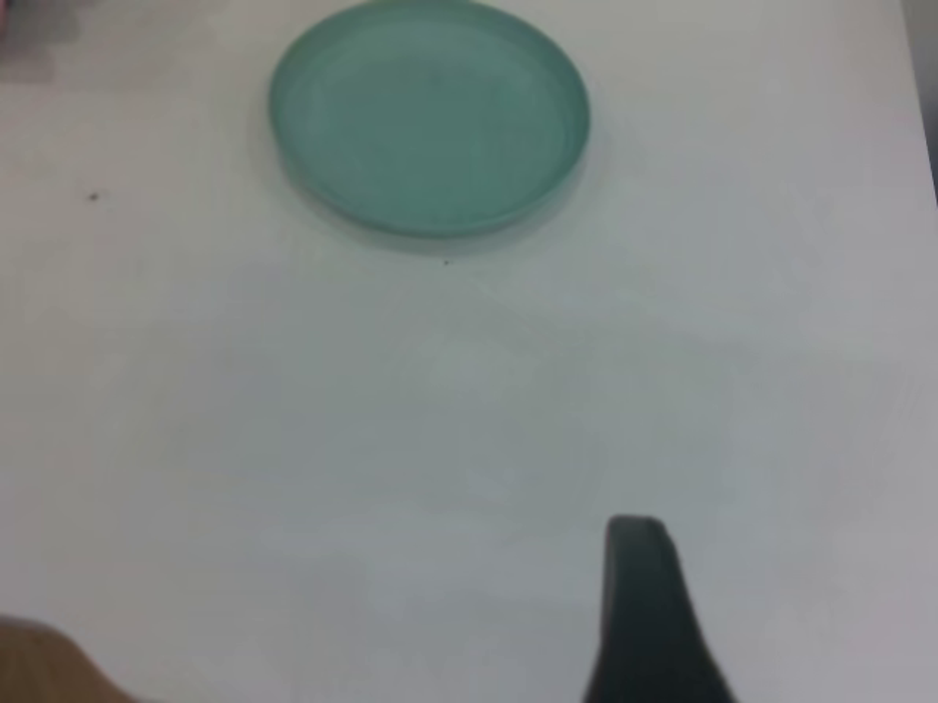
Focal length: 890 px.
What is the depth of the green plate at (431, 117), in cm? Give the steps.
True size ≈ 20.4 cm
Opposite edges: (271, 118), (588, 118)
Size in the image = 588 − 271 = 317 px
Depth = focal length × true size / size in the image = 890 × 20.4 / 317 = 57.3 cm
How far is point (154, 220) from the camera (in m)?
0.54
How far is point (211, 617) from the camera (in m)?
0.42
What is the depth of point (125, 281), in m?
0.51
